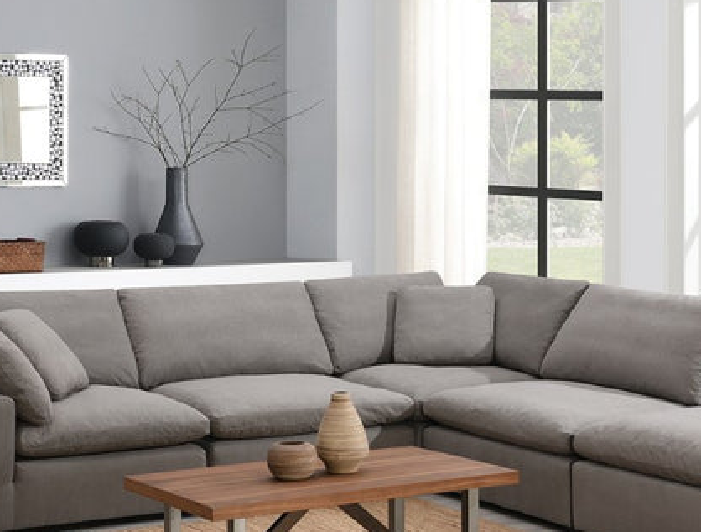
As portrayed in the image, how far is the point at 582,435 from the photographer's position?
19.2 feet

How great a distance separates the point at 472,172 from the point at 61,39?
2150 millimetres

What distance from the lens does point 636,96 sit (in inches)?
314

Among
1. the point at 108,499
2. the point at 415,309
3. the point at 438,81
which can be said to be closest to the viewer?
the point at 108,499

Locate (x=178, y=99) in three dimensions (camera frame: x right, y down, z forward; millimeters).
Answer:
(-888, -857, 8977)

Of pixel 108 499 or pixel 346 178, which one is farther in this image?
pixel 346 178

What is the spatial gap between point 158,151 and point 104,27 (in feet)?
2.24

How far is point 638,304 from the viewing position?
6638 millimetres

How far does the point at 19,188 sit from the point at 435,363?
2.49m

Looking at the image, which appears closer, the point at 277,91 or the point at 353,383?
the point at 353,383

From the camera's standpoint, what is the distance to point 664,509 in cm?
548

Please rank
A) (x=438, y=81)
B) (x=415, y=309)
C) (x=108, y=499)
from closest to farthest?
(x=108, y=499), (x=415, y=309), (x=438, y=81)

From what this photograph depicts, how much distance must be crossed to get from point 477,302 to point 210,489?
2.76 metres

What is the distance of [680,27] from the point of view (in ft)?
25.7

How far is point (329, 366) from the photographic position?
7.12 meters

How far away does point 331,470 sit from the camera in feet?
16.4

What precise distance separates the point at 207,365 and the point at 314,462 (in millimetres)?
1988

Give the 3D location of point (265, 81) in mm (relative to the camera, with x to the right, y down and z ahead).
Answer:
(-449, -976, 9219)

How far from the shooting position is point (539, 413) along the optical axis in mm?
6113

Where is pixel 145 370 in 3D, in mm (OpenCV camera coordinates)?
(-798, 403, 6714)

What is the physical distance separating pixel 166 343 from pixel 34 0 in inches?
98.9

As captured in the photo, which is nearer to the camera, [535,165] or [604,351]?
[604,351]

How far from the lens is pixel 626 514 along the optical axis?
5.65 meters
